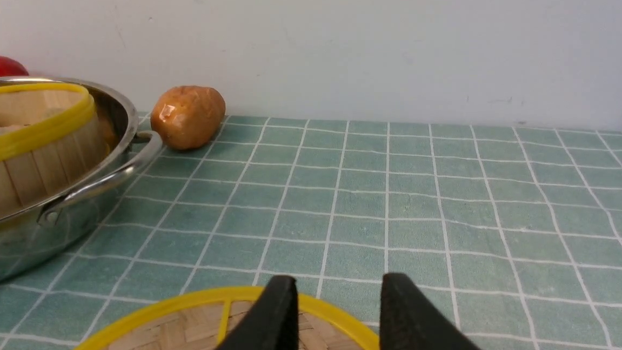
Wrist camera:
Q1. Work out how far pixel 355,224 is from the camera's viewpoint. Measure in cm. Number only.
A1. 39.7

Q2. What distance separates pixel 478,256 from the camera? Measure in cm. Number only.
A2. 35.7

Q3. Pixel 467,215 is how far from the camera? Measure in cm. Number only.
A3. 39.9

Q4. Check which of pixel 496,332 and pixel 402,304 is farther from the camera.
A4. pixel 496,332

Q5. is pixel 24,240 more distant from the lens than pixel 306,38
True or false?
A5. false

